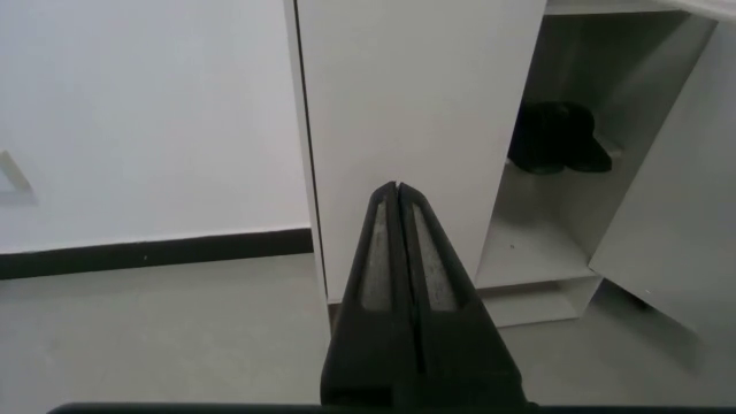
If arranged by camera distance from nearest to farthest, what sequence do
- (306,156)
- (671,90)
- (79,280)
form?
(306,156) < (671,90) < (79,280)

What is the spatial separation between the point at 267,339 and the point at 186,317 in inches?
7.91

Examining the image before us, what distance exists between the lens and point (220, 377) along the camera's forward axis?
74.5 centimetres

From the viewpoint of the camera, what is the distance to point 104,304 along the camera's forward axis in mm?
876

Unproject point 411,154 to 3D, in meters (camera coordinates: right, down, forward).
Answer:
(0.059, -0.074, 0.491)

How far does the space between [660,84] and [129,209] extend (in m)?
1.064

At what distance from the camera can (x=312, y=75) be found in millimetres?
409

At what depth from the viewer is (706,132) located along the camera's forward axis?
0.521 m

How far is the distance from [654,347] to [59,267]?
1.392 m

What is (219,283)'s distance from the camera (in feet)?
2.999

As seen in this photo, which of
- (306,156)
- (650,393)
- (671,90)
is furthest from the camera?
(650,393)

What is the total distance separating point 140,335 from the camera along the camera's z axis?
2.673 ft

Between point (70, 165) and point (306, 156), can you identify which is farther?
point (70, 165)

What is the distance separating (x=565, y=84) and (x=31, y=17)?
1.003 metres

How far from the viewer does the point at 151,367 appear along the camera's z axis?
2.492 ft

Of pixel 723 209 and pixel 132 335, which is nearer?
pixel 723 209

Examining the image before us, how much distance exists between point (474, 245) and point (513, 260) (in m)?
0.206

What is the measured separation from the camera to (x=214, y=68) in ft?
2.297

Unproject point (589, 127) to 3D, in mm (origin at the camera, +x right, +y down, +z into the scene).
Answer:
(398, -150, 663)

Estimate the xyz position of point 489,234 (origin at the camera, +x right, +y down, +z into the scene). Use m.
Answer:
(0.270, 0.050, 0.821)

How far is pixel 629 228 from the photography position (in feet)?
2.127

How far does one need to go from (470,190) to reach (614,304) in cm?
59.5

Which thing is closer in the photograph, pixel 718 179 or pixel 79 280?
pixel 718 179
